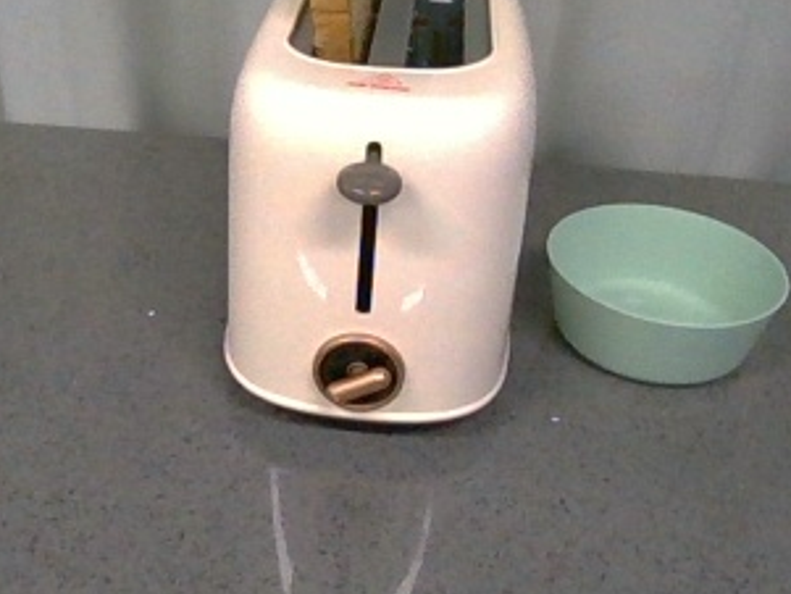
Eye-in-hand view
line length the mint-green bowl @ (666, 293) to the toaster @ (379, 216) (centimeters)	25
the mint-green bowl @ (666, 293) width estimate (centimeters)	11
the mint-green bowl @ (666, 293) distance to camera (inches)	23
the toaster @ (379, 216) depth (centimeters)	41
